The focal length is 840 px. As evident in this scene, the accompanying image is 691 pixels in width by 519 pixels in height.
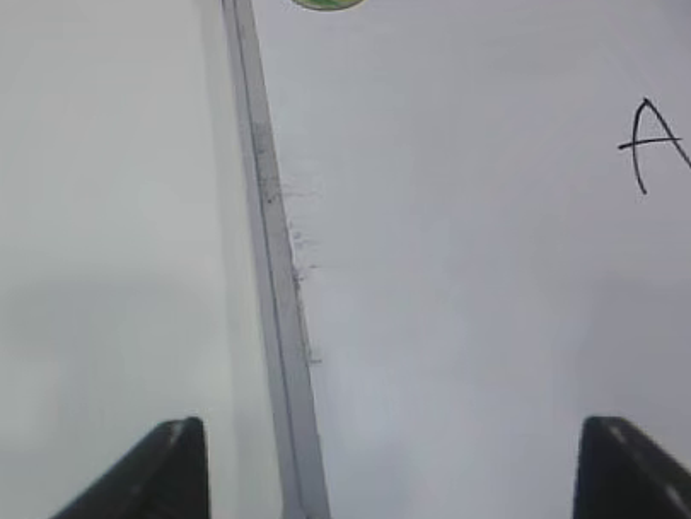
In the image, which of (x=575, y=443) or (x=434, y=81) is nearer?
(x=575, y=443)

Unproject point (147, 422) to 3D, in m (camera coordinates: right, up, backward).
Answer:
(-0.081, -0.067, -0.349)

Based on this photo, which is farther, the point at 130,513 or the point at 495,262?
the point at 495,262

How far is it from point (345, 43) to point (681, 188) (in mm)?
210

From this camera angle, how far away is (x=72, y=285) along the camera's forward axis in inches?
15.56

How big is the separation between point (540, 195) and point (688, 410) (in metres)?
0.130

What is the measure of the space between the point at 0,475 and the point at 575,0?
1.378ft

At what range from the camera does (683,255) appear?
39.6 cm

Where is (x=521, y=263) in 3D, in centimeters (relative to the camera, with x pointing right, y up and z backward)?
(8.3, -0.2, -39.4)

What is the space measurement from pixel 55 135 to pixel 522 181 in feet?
0.823

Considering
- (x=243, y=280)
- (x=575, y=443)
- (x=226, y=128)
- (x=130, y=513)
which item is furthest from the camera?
(x=226, y=128)

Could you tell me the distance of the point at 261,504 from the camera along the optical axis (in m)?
0.326

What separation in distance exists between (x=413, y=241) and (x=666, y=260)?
0.120 metres

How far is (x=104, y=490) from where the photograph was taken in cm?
9.6

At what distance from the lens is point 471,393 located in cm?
35.0

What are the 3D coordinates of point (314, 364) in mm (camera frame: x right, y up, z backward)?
(-13, -45, -361)

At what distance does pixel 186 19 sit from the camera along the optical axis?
1.728 feet

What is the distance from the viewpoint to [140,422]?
349mm

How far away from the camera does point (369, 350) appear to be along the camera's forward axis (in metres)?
0.365

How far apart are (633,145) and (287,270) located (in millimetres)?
199

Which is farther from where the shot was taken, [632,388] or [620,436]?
[632,388]

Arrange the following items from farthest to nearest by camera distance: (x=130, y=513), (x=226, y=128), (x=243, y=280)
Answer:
1. (x=226, y=128)
2. (x=243, y=280)
3. (x=130, y=513)

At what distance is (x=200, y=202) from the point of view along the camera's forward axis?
427 mm
